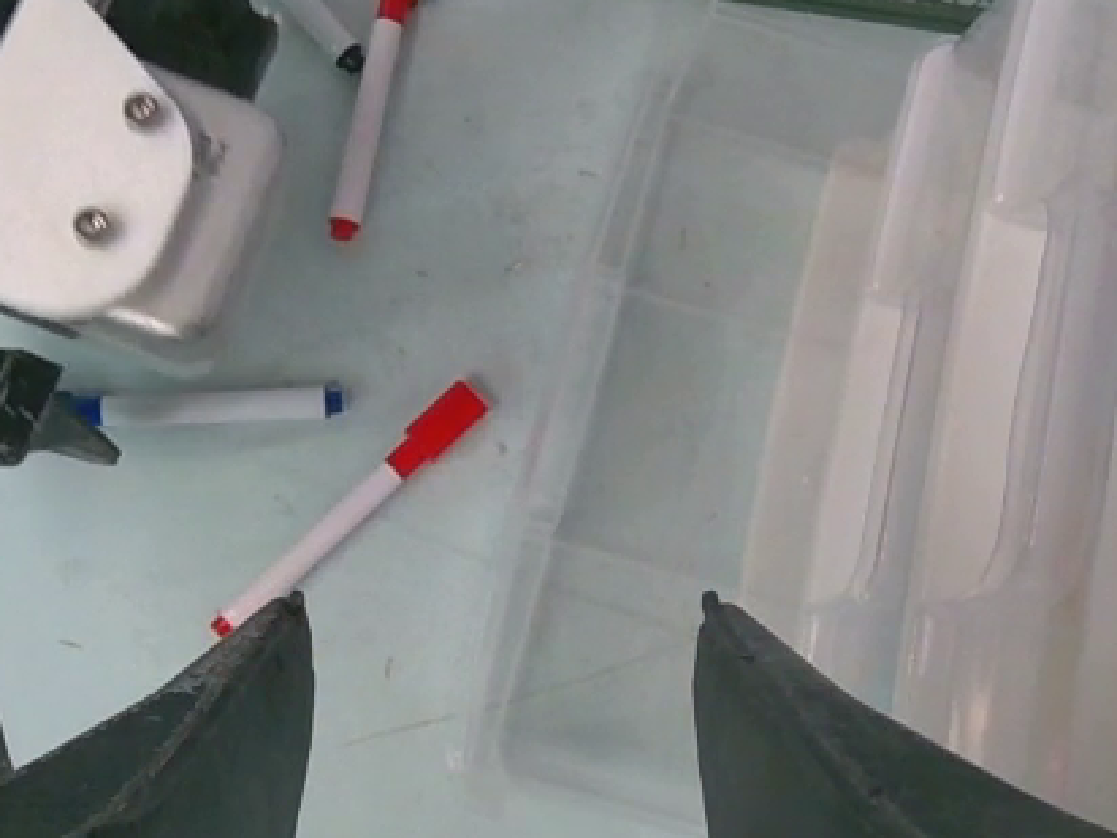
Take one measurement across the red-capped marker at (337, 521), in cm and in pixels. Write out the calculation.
Real size ~ 10.5 cm
Endpoints: (217, 632), (476, 393)
Apparent size = sqrt((476 - 217)**2 + (632 - 393)**2) = 352 px
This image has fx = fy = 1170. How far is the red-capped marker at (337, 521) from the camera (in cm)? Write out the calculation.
Distance from the camera = focal length * real size / apparent size = 1170 * 10.5 / 352 = 34.9 cm
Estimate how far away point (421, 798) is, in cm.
35.3
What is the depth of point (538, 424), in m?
0.37
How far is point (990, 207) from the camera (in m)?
0.24
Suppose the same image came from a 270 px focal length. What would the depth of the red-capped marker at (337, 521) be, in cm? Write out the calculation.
Distance from the camera = focal length * real size / apparent size = 270 * 10.5 / 352 = 8.1 cm
